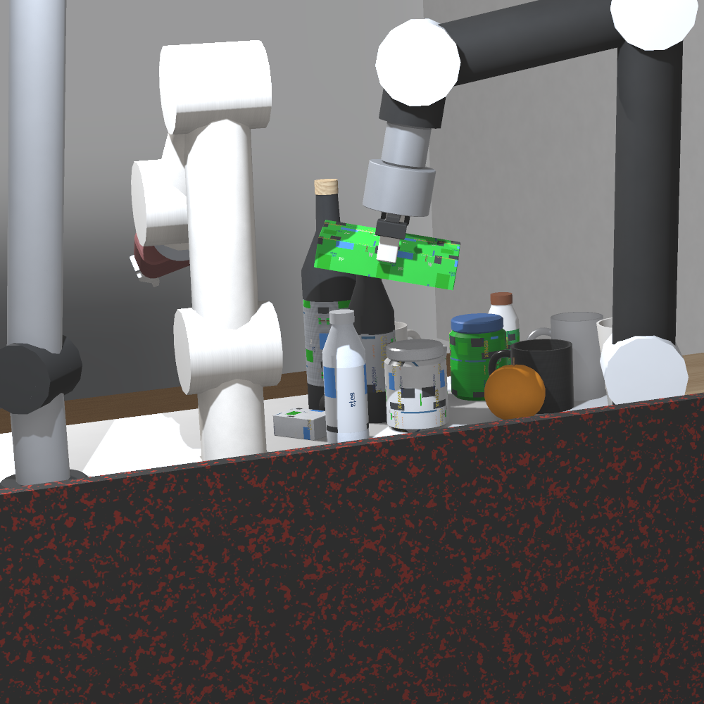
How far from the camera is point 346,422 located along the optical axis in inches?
92.55

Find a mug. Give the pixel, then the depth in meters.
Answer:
[548,367], 2.454 meters

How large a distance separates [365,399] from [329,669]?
0.544 meters

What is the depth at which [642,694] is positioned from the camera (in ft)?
6.581

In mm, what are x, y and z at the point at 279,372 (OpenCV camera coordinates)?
(-79, 23, 2112)

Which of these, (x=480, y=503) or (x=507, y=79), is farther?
(x=507, y=79)

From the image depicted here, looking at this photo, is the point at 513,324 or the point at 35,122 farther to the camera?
the point at 513,324

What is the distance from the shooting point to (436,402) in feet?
7.856

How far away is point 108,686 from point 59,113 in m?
0.607

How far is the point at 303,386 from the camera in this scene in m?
7.035

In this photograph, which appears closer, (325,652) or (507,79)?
(325,652)

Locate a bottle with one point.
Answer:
(345,381)

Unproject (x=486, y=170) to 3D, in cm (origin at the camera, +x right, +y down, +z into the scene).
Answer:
(50.5, -68.1, 729.7)

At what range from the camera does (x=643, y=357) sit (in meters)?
2.204

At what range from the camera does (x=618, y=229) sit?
7.259 feet

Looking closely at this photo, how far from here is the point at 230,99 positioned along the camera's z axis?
2018 millimetres

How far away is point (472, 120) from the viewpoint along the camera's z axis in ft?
24.074

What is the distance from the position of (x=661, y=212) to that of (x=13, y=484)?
2.553 feet

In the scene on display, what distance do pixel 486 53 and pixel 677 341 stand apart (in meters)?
4.340
